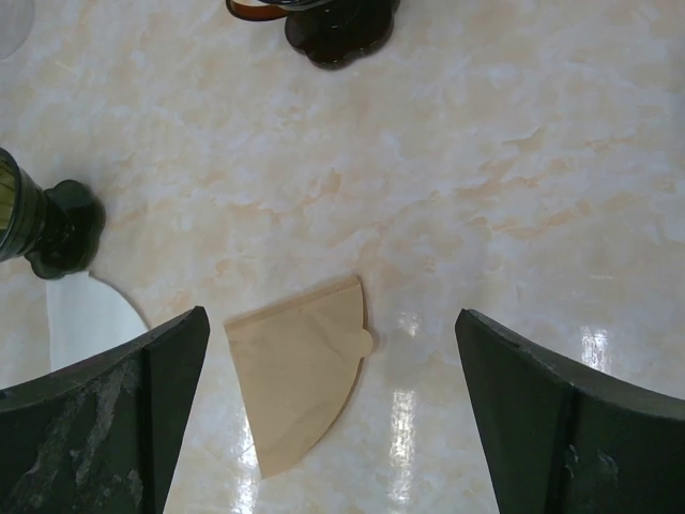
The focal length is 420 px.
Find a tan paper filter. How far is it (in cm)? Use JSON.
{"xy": [298, 350], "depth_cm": 30.5}
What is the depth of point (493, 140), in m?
0.286
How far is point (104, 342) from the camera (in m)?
0.367
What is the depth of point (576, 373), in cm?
9.0
